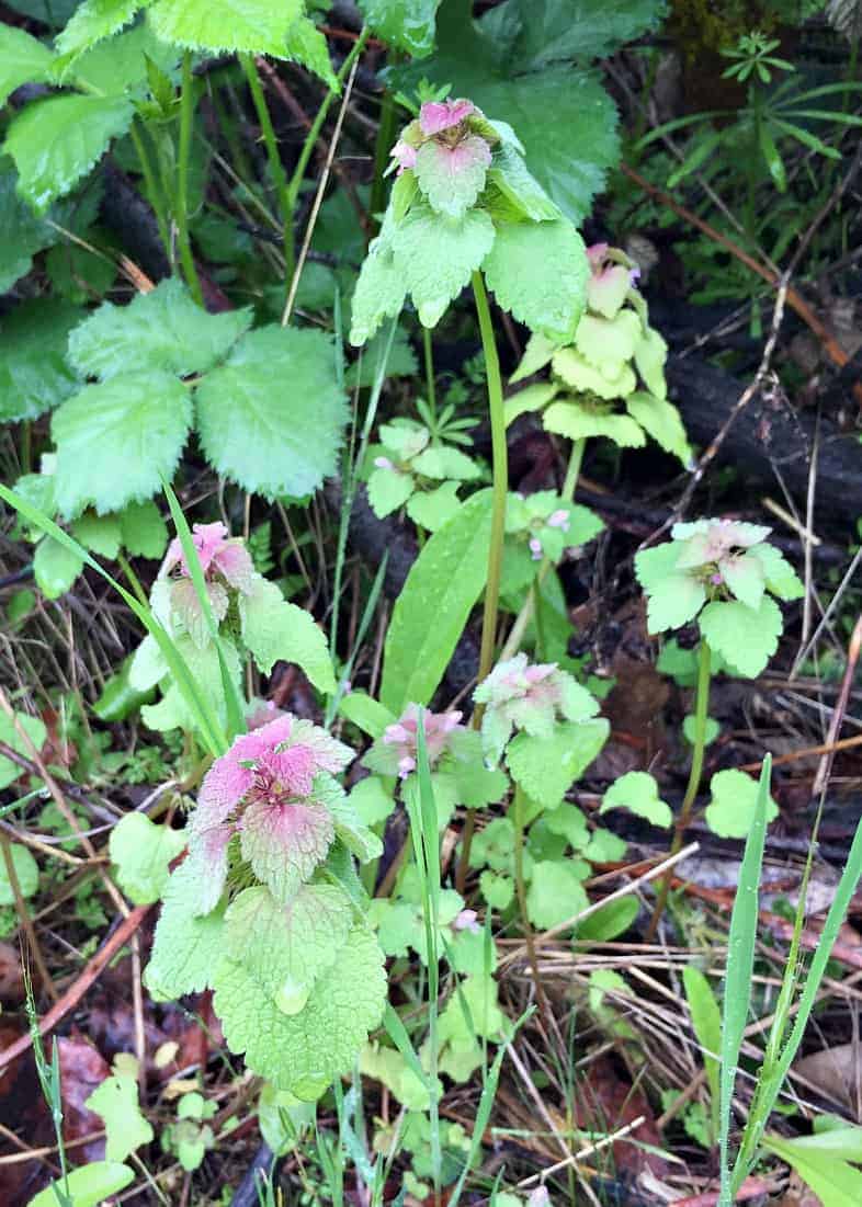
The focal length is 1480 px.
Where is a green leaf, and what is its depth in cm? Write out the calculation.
Position in the image: (435, 599)
Opposite edges: (393, 713), (484, 490)
Span in the image = sqrt((484 - 393)^2 + (713 - 490)^2) = 241 px
Actual span ≈ 5.6 cm
Depth = focal length * actual span / span in the image = 1480 * 5.6 / 241 = 34.4 cm
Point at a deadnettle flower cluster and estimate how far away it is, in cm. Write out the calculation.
Position in the image: (468, 227)
Opposite edges: (398, 138), (560, 338)
Span in the image = sqrt((560 - 398)^2 + (338 - 138)^2) = 257 px
Actual span ≈ 4.7 cm
Depth = focal length * actual span / span in the image = 1480 * 4.7 / 257 = 27.1 cm
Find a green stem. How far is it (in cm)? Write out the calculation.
Position in the image: (499, 527)
Opposite edges: (460, 889), (479, 276)
Span in the image = sqrt((479 - 460)^2 + (889 - 276)^2) = 613 px
Actual span ≈ 12.9 cm
Depth = focal length * actual span / span in the image = 1480 * 12.9 / 613 = 31.1 cm
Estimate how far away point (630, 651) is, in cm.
41.1
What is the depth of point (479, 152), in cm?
26.8
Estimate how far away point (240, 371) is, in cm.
37.9
